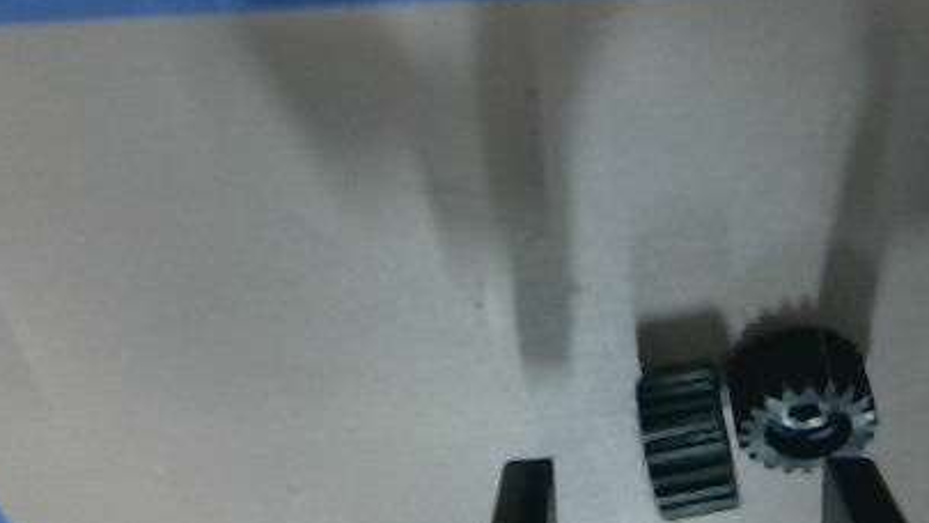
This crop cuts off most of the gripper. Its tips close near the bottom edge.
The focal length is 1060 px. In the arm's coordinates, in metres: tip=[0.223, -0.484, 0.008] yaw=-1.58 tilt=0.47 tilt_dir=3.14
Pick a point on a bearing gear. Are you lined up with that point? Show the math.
Bearing gear: pixel (764, 418)
Spot straight below the gripper: (684, 488)
Offset right in the picture ≈ 0.012 m
Offset up in the picture ≈ 0.014 m
Picture right, in the arm's axes = (cos(yaw), sin(yaw)) = (cos(-1.58), sin(-1.58)) = (-0.009, -1.000)
Picture up, in the arm's axes = (-sin(yaw), cos(yaw)) = (1.000, -0.009)
Move = offset right * picture right + offset up * picture up = 0.012 * (-0.009, -1.000) + 0.014 * (1.000, -0.009) = (0.014, -0.012) m
Target = tip + move = (0.223, -0.484) + (0.014, -0.012) = (0.237, -0.496) m
Length of the move = sqrt(0.014^2 + (-0.012)^2) = 0.018 m
Lined up (within 0.02 m)? 0.018 < 0.02, so yes
